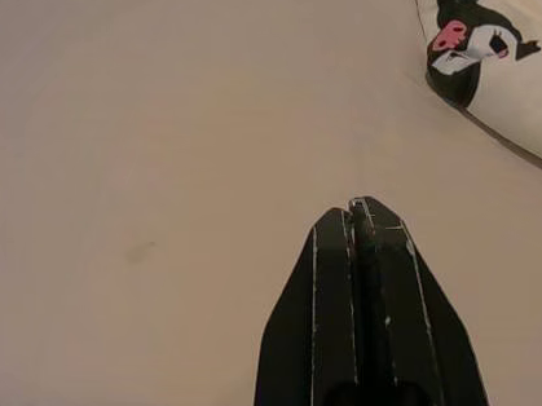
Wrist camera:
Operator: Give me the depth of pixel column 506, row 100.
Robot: Approximately 46.0 centimeters
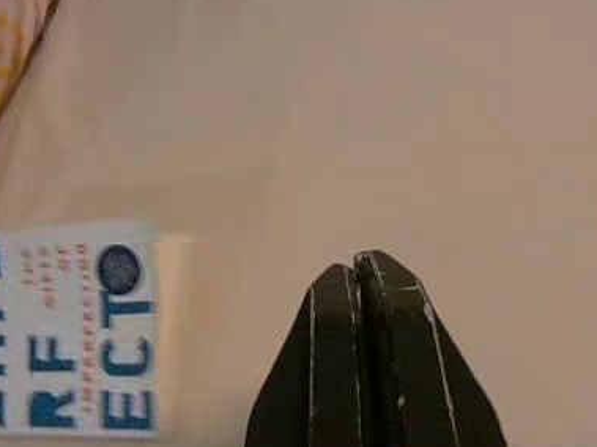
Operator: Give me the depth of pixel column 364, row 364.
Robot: Approximately 8.0 centimeters
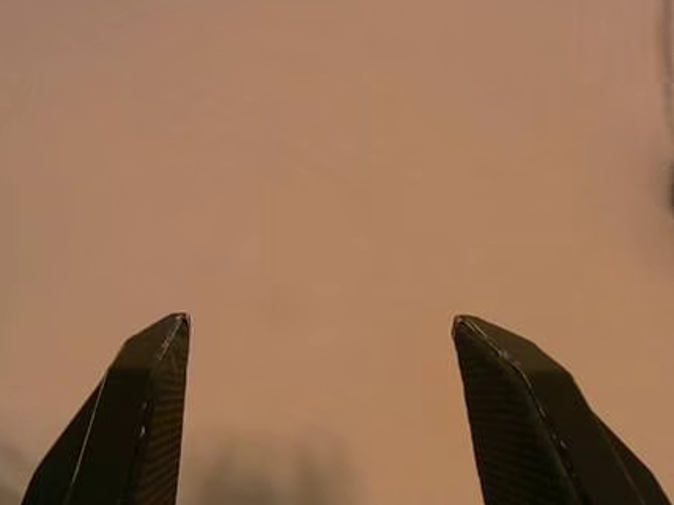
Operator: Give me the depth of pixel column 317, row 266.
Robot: Approximately 44.0 centimeters
